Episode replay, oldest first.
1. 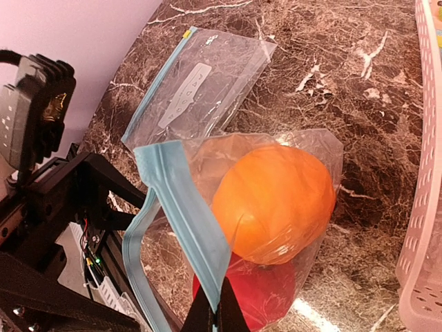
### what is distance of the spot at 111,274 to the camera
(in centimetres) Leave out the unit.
34.1

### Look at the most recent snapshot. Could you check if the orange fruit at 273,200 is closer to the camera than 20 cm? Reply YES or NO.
YES

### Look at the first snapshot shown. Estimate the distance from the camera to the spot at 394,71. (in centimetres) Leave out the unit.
17.1

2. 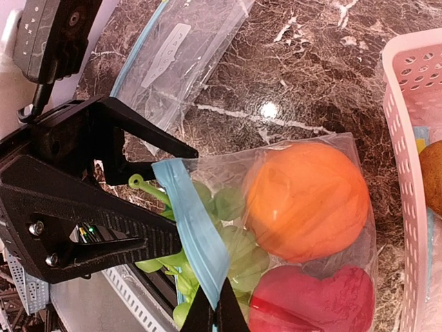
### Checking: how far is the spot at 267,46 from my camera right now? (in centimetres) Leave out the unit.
22.9

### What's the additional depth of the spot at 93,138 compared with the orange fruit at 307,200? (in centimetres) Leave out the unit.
4.5

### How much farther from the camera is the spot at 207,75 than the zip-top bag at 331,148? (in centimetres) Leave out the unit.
14.1

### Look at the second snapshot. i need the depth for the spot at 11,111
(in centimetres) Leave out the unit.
9.3

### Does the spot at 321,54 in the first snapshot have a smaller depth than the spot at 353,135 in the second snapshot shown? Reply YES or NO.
NO

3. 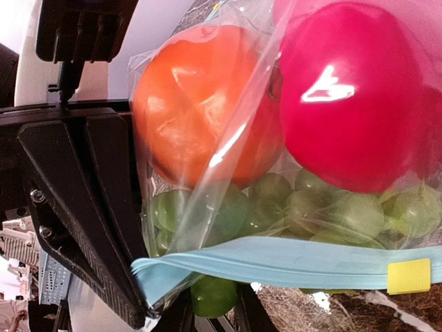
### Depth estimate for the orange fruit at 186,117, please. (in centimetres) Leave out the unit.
7.8

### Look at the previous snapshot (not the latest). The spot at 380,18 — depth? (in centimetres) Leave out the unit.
16.3

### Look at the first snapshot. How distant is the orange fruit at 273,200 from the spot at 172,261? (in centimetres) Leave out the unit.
21.2

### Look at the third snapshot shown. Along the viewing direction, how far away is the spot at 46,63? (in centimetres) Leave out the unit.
8.4

